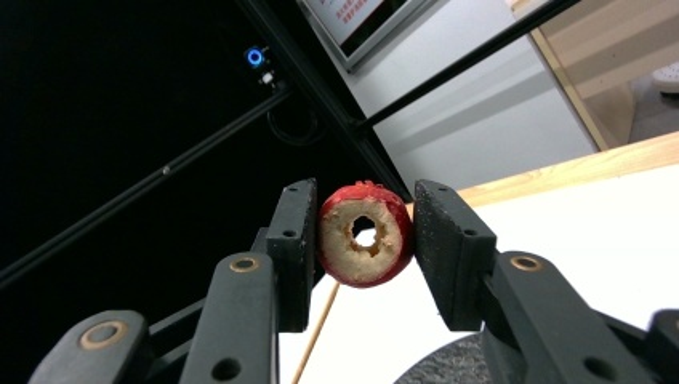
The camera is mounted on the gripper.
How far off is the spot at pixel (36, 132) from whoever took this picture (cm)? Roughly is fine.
It's 107cm away.
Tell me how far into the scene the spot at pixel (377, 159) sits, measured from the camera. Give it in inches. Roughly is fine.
Roughly 65in from the viewpoint.
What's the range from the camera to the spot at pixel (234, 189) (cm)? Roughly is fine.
It's 138cm away.
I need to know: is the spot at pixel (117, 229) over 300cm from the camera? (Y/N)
N
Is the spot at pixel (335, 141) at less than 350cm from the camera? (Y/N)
Y
